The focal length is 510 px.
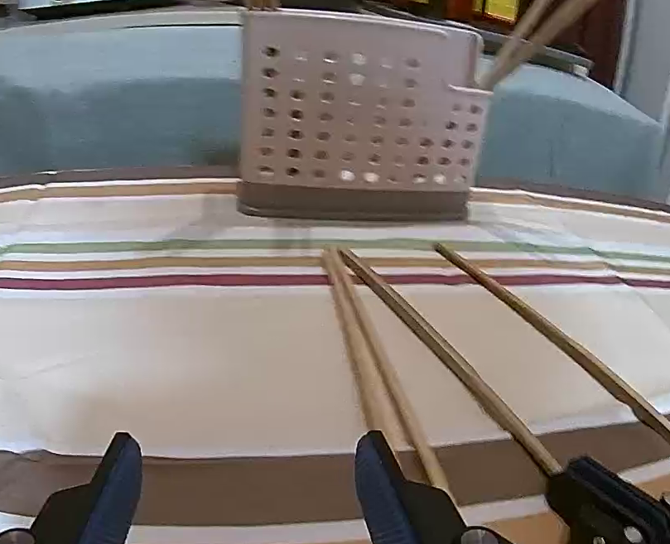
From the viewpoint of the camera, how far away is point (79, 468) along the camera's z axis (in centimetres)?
16.6

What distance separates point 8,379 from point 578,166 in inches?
26.99

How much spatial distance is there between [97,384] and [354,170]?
0.230 meters

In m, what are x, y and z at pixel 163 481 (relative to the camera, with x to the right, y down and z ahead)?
(-0.062, 0.077, 0.169)

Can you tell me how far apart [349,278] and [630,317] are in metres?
0.200

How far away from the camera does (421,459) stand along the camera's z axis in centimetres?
19.3

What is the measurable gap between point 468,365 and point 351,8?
608 mm

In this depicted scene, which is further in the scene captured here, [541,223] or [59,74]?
[59,74]

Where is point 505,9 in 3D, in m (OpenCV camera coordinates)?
(0.263, -0.386, 0.654)

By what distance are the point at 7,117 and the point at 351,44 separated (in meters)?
0.404

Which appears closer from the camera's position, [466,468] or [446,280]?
[466,468]

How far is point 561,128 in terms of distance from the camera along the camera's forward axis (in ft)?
2.002

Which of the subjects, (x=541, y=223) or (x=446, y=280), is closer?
(x=446, y=280)

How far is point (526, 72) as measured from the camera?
24.06 inches

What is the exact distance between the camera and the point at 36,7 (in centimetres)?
52.1

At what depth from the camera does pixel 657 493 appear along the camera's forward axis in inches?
7.40

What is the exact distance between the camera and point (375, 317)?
0.907ft

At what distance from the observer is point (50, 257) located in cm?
28.9

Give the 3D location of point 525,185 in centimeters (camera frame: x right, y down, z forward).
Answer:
(20.0, -9.2, 50.4)

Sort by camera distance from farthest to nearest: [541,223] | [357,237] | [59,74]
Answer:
[59,74] → [541,223] → [357,237]

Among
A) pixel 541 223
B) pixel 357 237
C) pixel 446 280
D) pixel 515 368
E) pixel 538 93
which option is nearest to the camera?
pixel 515 368

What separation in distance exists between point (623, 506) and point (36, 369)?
0.257 m

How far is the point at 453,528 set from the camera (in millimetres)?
79
